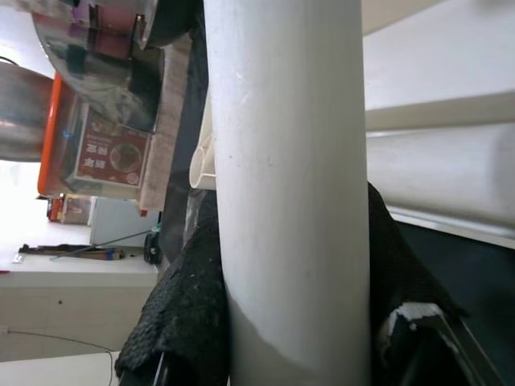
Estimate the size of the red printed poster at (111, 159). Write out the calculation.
Actual size ≈ 16.5 cm
Endpoints: (107, 182), (118, 125)
Size in the image = √((118 − 107)² + (182 − 125)²) = 58 px
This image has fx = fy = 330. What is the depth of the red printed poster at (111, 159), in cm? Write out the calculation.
Distance = focal length × actual size ÷ size in the image = 330 × 16.5 ÷ 58 = 93.9 cm
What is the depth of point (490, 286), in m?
0.13
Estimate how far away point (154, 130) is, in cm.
93.1
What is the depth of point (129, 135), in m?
0.93
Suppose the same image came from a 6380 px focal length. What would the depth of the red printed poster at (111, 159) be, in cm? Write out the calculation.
Distance = focal length × actual size ÷ size in the image = 6380 × 16.5 ÷ 58 = 1815.0 cm
